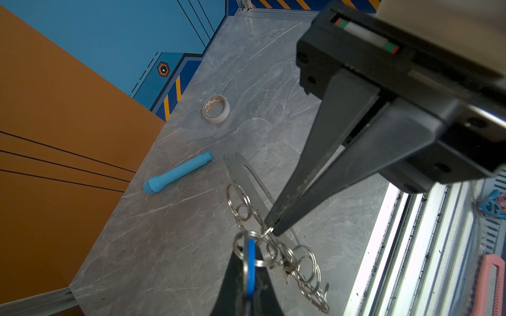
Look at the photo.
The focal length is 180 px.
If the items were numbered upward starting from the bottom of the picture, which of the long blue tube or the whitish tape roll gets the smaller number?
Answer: the long blue tube
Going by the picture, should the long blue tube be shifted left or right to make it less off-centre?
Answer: right
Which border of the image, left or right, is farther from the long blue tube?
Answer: right
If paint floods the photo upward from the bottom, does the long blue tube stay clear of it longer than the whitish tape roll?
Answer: no
